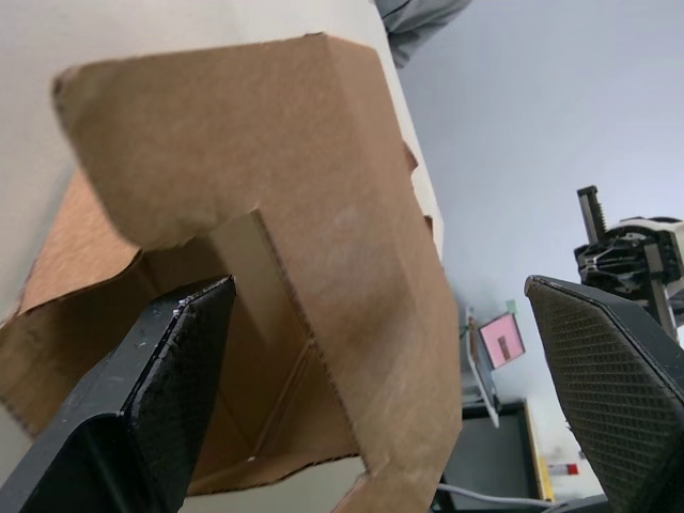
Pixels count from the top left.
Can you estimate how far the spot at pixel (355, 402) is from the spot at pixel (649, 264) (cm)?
roughly 26.0 cm

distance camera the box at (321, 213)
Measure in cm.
9.5 cm or so.

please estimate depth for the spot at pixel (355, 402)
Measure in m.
Maybe 0.101 m.

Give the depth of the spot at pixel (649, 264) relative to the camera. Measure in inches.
About 10.6 in from the camera.

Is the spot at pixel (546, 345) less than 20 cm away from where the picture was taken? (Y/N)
Y

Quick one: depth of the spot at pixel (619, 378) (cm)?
Somewhere near 6.7 cm.

